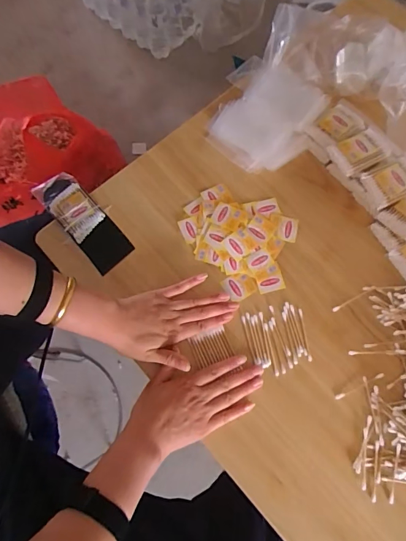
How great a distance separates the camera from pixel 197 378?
0.51 meters

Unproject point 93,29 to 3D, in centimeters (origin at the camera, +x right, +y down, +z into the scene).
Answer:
(-37.8, -83.4, 135.8)

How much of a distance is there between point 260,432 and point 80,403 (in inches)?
25.21

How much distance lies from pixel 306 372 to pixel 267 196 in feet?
0.88

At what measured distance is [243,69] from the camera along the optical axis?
2.089 ft

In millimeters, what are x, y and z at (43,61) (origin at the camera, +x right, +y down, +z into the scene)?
(-521, -685, 1286)

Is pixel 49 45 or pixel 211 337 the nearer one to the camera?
pixel 211 337

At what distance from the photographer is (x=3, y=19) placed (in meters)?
1.40

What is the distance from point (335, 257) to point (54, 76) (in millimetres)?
1100

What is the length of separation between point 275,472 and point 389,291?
287 mm

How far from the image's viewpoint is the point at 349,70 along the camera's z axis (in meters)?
0.63

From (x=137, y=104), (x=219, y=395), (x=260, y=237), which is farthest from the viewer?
(x=137, y=104)

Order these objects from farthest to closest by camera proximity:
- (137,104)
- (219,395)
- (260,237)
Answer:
(137,104)
(260,237)
(219,395)

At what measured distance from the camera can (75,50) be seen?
1.31 metres

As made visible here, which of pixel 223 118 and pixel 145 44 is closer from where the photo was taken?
pixel 223 118

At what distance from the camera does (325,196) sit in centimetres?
61.0

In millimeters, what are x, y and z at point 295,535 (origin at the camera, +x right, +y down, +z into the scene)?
(111, 318, 471)

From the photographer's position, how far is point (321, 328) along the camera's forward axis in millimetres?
549

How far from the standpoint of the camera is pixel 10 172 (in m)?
1.02

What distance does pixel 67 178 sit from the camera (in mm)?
614

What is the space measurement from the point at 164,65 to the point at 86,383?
3.389ft

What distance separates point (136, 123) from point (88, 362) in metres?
0.74
